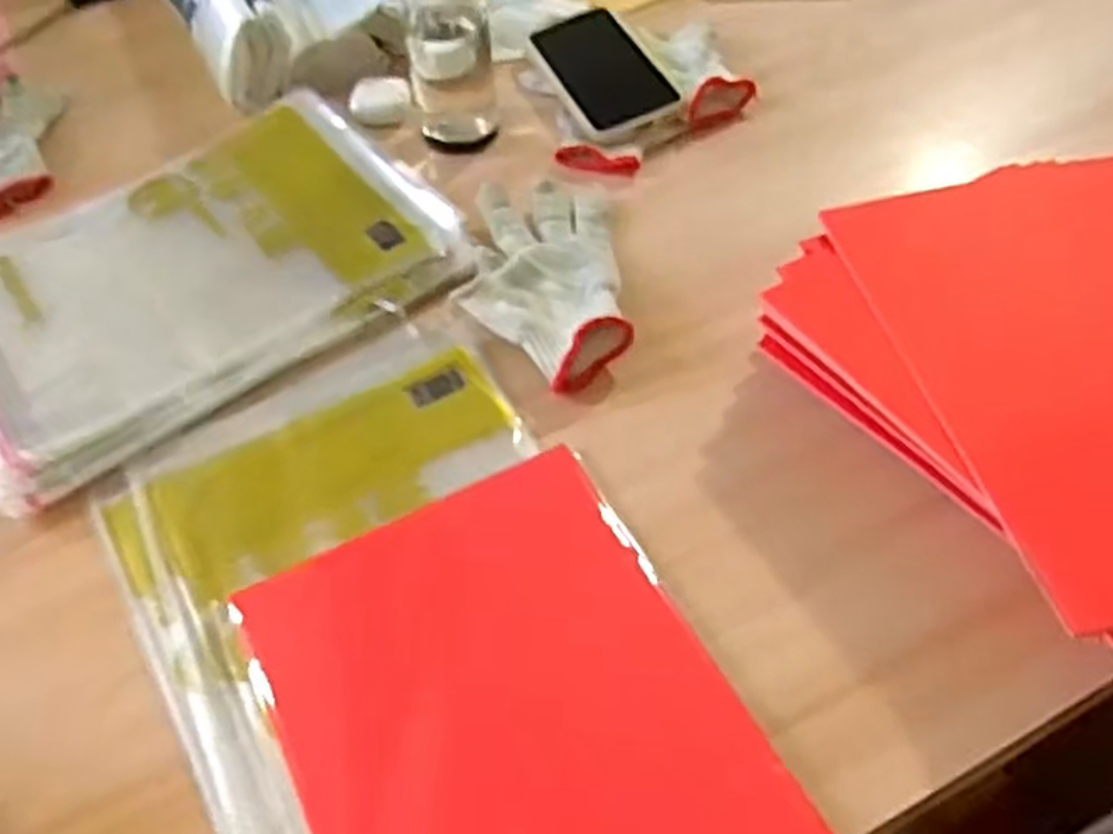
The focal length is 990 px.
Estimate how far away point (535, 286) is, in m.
0.662
